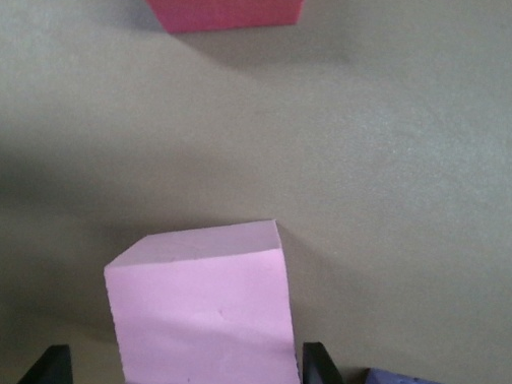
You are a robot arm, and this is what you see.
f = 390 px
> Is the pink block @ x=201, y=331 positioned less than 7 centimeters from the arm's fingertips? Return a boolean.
true
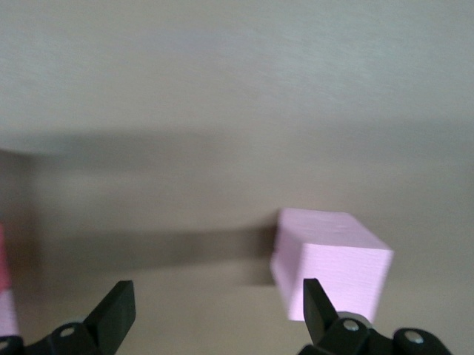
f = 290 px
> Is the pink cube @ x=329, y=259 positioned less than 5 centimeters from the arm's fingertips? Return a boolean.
false
